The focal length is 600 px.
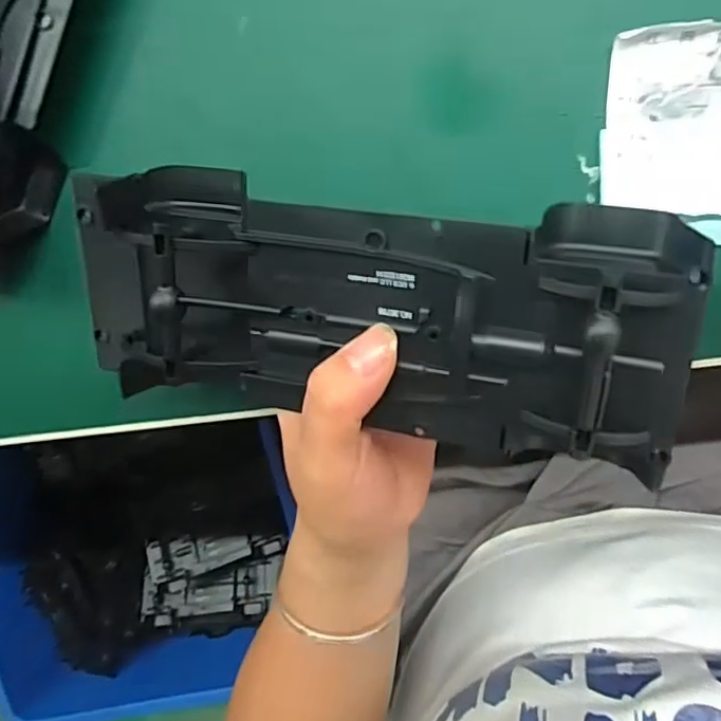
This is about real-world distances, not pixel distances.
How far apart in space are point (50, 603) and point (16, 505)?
0.152m

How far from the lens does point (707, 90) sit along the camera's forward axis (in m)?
0.206

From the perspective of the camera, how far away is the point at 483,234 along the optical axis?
159 mm

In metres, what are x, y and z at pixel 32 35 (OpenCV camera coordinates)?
(-0.122, -0.122, 0.225)

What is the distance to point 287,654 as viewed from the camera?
0.932 feet

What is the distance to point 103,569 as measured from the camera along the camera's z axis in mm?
880

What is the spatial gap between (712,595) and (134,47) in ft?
1.195

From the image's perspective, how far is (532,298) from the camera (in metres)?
0.160

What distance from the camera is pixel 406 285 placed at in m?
0.172

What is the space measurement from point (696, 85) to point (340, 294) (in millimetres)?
153

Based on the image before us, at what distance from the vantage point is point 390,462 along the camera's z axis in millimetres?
218

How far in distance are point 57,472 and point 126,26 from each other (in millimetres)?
758

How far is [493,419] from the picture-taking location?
0.178 m

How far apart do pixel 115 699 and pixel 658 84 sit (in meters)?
1.057

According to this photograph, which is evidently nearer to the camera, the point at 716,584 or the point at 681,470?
the point at 716,584

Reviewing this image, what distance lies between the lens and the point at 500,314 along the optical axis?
0.163 metres

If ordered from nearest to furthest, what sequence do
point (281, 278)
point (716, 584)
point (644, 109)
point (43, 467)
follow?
point (281, 278)
point (644, 109)
point (716, 584)
point (43, 467)

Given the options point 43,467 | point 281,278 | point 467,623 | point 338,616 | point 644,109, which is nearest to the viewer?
point 281,278

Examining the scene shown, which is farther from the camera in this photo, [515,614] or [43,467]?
[43,467]

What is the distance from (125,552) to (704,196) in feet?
2.824

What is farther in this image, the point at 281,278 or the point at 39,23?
the point at 39,23

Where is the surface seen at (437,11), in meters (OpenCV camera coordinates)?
(0.030, -0.135, 0.224)

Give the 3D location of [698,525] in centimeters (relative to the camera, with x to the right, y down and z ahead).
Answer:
(19.4, 9.4, 34.5)
